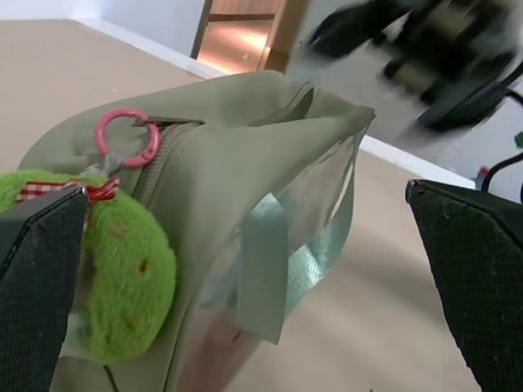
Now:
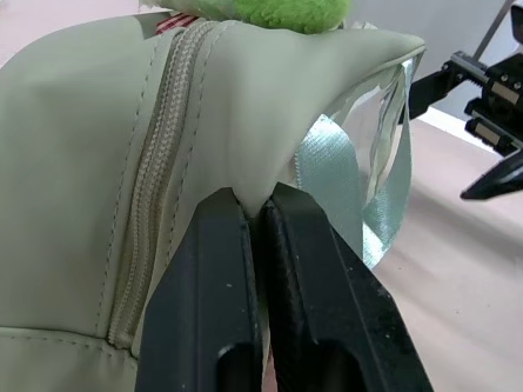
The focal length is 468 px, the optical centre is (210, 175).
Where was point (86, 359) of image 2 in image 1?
hidden
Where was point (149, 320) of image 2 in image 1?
on the gripper
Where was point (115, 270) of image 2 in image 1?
hidden
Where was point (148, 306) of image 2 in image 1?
on the gripper
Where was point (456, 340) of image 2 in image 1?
[377, 345]
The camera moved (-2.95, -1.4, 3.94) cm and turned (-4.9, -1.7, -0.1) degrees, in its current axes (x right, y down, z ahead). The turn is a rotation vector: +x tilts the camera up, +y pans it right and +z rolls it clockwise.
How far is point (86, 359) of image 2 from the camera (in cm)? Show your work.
Same point in image 1: hidden, so can't triangulate
Estimated depth ≈ 12.4 cm
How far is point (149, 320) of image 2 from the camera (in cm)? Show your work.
Same point in image 1: it moves with the camera, so can't triangulate
Estimated depth ≈ 6.3 cm
